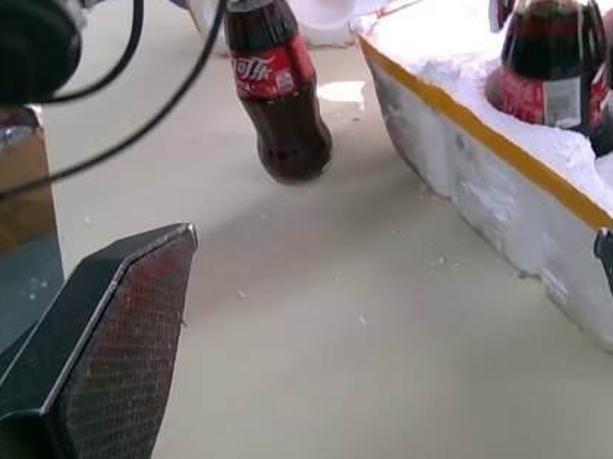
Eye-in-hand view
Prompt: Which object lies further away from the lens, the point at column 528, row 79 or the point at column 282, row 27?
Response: the point at column 282, row 27

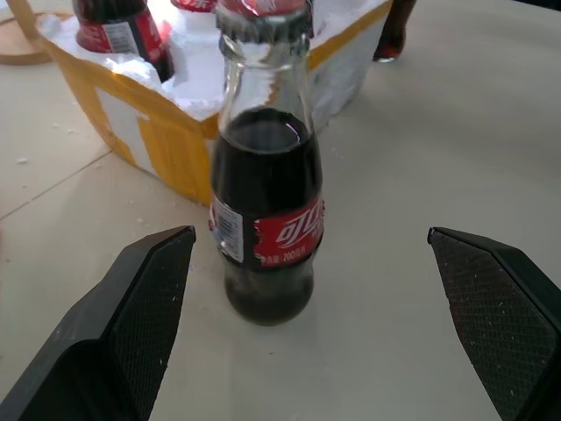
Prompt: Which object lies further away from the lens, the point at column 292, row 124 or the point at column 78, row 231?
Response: the point at column 78, row 231

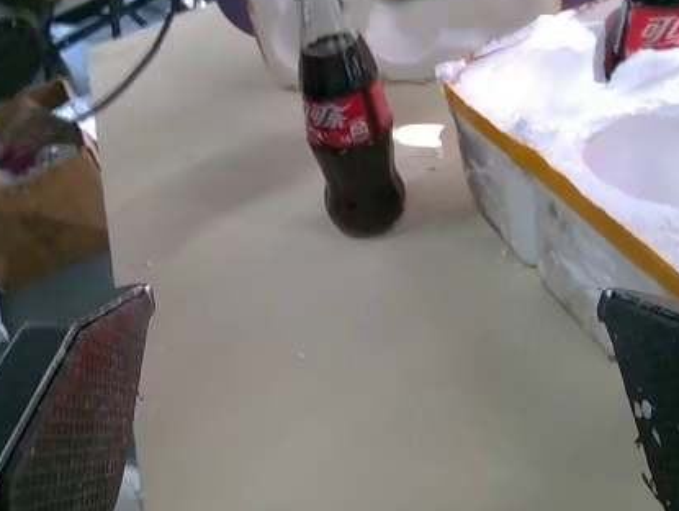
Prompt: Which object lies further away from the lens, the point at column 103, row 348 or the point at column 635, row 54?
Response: the point at column 635, row 54

